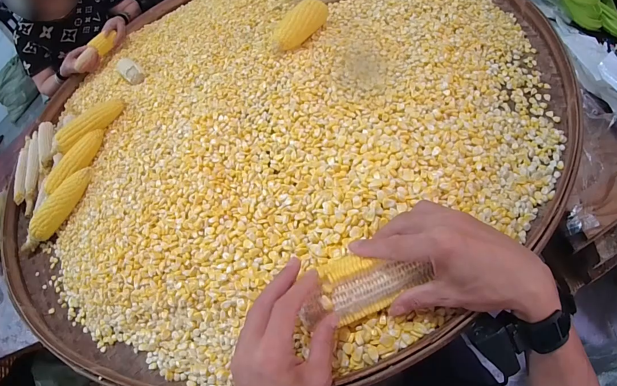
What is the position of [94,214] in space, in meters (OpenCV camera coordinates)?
(-0.384, 0.028, 0.544)

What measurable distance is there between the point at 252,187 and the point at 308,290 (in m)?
0.221

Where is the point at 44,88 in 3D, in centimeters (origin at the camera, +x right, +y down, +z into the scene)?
(-88.2, -39.1, 90.5)

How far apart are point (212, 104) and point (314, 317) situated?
0.421 meters

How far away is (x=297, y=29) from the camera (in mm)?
598

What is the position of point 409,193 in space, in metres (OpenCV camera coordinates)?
(0.115, -0.001, 0.392)

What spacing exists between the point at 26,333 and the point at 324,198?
65.1 cm

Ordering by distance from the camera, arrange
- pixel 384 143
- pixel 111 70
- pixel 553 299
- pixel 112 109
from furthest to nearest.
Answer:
1. pixel 111 70
2. pixel 112 109
3. pixel 384 143
4. pixel 553 299

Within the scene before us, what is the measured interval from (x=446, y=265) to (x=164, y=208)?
41.0 cm

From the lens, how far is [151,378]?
1.239ft

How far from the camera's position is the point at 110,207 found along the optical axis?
53.3cm

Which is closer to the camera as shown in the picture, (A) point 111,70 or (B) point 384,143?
(B) point 384,143

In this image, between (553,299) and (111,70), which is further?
(111,70)

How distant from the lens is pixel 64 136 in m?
0.609

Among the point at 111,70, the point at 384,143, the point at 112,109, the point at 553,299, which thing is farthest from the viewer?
the point at 111,70

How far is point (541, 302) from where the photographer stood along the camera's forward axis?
228 mm

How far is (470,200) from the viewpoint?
0.385 m

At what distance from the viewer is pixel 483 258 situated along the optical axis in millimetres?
250

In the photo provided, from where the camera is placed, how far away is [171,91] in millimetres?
656

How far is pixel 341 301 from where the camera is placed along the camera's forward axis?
0.321 m

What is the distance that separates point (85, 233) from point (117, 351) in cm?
23.2

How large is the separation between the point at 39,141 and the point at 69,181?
0.271 metres
